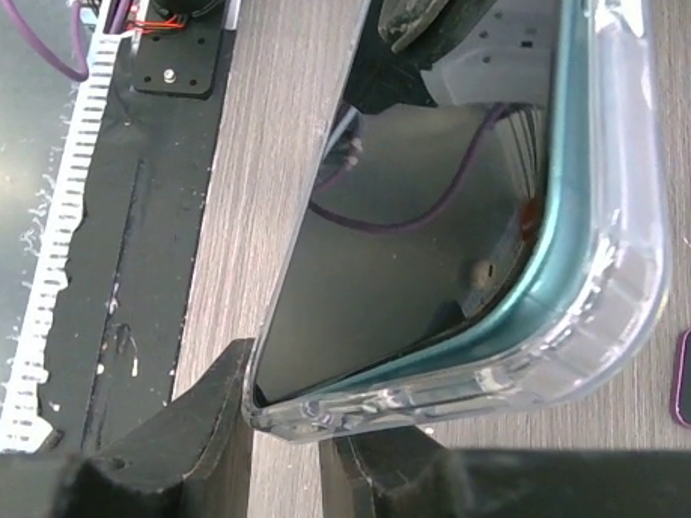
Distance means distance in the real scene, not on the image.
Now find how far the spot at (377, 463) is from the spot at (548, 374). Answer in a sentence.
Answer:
It comes to 2.6 cm.
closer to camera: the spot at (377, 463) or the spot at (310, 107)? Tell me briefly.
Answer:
Going with the spot at (377, 463).
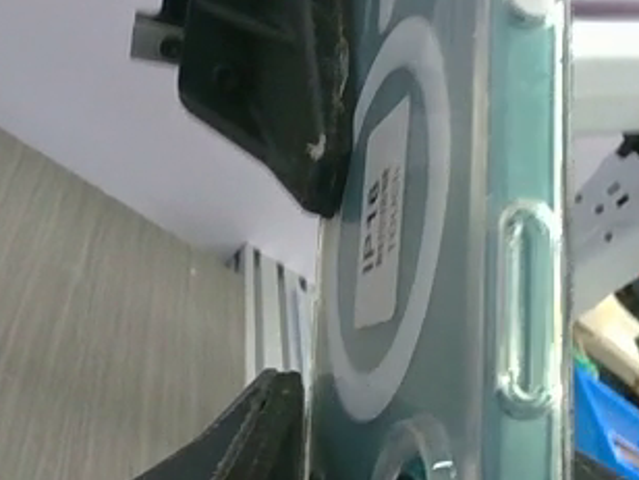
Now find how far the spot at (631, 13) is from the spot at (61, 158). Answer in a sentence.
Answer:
It comes to 52.8 cm.
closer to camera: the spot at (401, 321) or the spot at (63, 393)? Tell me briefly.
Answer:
Going with the spot at (401, 321).
